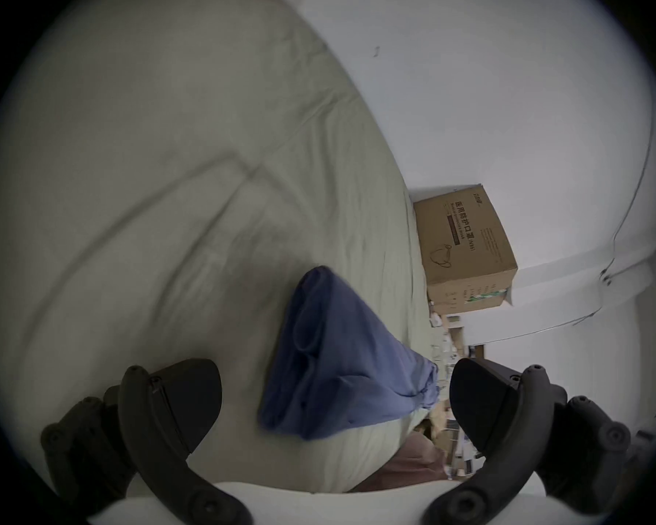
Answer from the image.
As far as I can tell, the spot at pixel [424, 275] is 0.936 m from the camera.
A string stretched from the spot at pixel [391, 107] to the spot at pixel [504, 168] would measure 0.791 m.
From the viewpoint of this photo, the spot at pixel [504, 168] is 0.870 m away.
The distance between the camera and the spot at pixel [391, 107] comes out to 0.761 m.
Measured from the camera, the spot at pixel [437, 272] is 0.949 m away.
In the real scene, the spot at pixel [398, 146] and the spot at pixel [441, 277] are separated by 0.709 m, point to point.
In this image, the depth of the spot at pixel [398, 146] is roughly 0.938 m.
